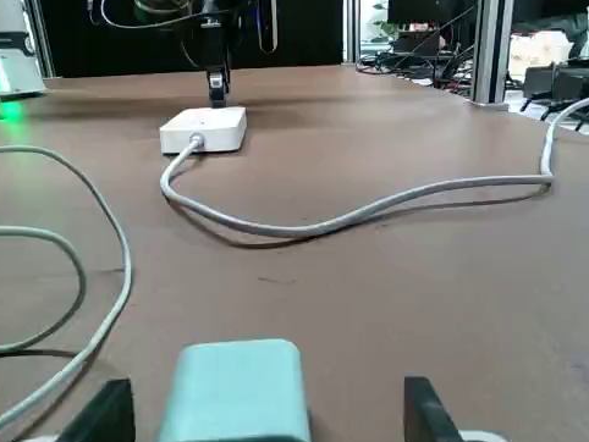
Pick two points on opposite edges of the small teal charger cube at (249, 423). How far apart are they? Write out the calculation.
Actual span: about 3.9 cm
Endpoints: (163, 423), (307, 423)
Span in the image = 307 - 163 = 144 px
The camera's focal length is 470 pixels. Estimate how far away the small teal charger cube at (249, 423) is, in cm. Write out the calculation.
Depth = focal length * actual span / span in the image = 470 * 3.9 / 144 = 12.7 cm
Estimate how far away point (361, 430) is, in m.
0.154
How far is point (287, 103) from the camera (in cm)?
88.5
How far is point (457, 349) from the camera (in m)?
0.190
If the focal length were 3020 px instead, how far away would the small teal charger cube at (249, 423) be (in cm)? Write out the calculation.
Depth = focal length * actual span / span in the image = 3020 * 3.9 / 144 = 81.8 cm
